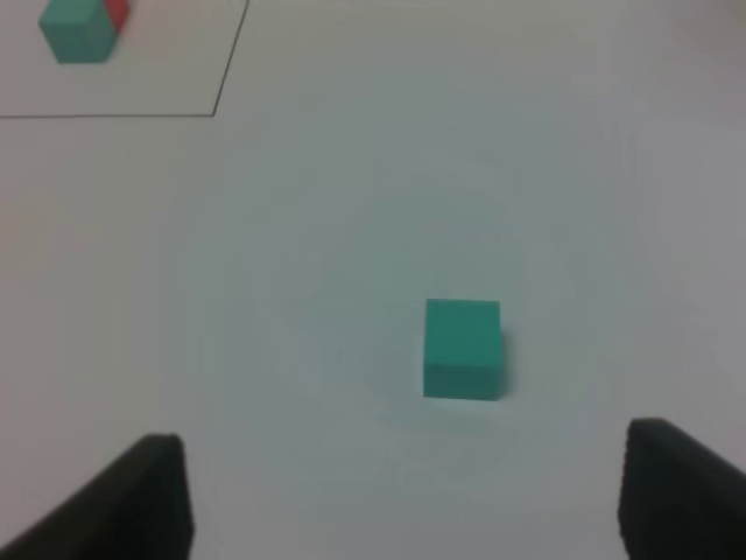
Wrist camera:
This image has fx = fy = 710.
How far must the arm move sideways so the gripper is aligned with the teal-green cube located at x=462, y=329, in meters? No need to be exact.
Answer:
To be in line with the teal-green cube located at x=462, y=329, the fingertips should slide 0.05 meters right.
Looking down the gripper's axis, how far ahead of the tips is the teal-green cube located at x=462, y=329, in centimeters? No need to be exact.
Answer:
Along the gripper's pointing direction, the teal-green cube located at x=462, y=329 lies ahead of the fingertips by 24 centimeters.
